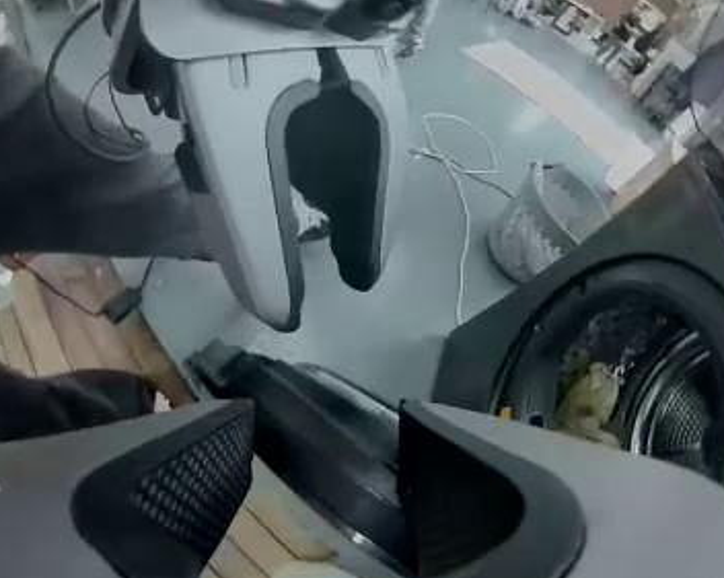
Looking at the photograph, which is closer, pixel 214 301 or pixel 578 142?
pixel 214 301

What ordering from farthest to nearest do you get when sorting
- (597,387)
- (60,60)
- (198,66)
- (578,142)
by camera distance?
(578,142), (60,60), (597,387), (198,66)

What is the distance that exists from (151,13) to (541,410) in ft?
2.12

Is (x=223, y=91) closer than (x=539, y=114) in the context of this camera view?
Yes

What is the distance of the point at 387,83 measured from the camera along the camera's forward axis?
0.12 meters

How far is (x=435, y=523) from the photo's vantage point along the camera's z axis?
0.07m

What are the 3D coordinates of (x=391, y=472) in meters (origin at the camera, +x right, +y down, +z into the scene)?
(0.011, 0.062, 0.100)

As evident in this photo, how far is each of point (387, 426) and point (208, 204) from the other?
0.307ft

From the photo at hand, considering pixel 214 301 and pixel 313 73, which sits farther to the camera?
pixel 214 301

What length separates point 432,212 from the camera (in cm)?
106.9

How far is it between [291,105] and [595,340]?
2.535 ft

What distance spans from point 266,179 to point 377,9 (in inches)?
2.66

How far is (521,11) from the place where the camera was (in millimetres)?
2832

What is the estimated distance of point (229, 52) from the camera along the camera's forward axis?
6.5cm

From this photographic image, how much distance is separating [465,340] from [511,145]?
1175mm

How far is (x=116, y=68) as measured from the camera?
0.07m

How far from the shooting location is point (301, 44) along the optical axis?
0.08m

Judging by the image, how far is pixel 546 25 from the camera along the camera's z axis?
3162 mm

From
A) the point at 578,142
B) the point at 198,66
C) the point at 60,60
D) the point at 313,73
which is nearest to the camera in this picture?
the point at 198,66

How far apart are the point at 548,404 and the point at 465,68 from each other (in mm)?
2042

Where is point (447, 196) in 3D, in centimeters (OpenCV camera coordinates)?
(32.6, -34.3, 112.6)

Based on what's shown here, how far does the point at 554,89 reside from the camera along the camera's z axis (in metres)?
2.01

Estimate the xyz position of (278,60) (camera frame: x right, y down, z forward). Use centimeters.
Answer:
(-2.4, -7.0, 7.8)
